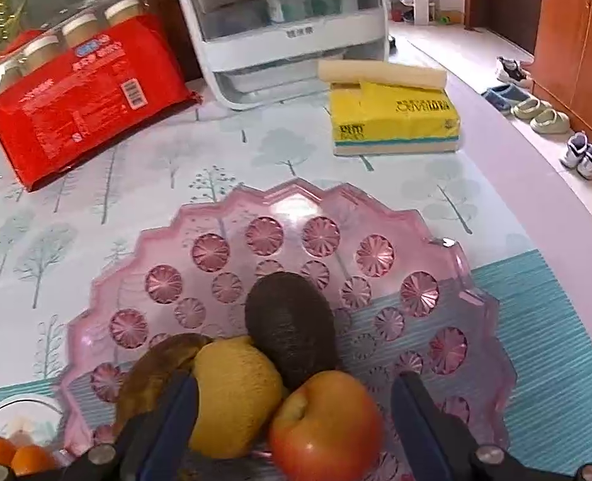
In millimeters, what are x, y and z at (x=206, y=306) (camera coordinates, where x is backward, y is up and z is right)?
(-283, -50, -68)

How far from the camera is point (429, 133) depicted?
0.375 metres

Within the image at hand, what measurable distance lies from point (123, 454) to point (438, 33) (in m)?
3.146

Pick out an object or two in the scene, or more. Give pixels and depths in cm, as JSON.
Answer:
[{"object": "pink bowl", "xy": [444, 247], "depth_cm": 23.0}, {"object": "brown fruit", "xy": [160, 366], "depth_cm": 22.3}, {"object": "red pack", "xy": [85, 108], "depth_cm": 46.1}, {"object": "yellow pear", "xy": [233, 401], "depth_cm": 18.9}, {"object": "red apple", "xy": [327, 439], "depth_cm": 17.0}, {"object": "dark avocado", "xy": [290, 332], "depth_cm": 22.7}]

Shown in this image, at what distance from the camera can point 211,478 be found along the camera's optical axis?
0.202 meters

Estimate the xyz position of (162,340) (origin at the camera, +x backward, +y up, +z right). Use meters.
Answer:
(-0.263, -0.072, -0.098)

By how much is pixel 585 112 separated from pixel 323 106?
173.8 centimetres

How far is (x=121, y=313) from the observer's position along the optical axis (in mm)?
254

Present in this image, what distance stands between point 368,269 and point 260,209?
0.302 feet

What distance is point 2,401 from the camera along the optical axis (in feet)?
0.886

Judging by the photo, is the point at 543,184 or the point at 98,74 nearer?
the point at 543,184

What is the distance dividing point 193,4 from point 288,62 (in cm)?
14.6

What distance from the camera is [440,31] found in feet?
8.287

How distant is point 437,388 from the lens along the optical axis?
7.99 inches

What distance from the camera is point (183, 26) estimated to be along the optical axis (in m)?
0.540

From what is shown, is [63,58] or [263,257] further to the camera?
[63,58]

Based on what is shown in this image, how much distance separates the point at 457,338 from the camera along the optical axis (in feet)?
0.679

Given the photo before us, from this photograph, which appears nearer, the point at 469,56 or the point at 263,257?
the point at 263,257
